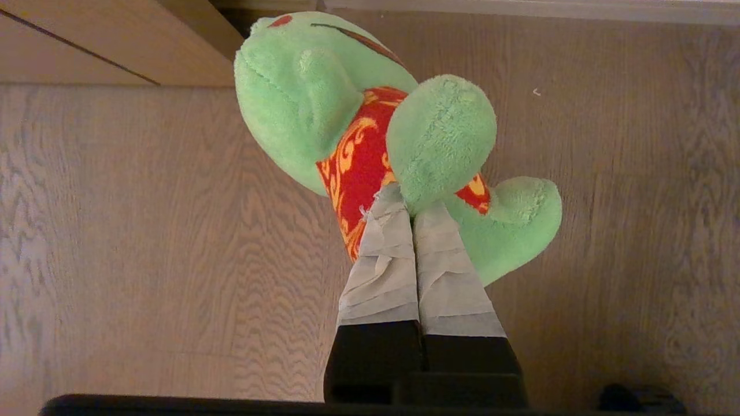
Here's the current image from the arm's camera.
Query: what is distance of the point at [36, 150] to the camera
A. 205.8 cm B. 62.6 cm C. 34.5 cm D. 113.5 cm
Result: B. 62.6 cm
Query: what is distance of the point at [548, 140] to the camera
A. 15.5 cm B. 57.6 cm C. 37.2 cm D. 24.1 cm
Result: B. 57.6 cm
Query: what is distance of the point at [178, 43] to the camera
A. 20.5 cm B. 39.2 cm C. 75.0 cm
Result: B. 39.2 cm
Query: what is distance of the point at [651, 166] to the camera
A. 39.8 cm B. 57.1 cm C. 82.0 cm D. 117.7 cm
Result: B. 57.1 cm
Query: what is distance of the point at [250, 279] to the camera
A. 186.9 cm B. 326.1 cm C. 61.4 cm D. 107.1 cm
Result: C. 61.4 cm
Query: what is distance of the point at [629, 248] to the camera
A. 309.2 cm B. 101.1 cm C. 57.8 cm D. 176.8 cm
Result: C. 57.8 cm
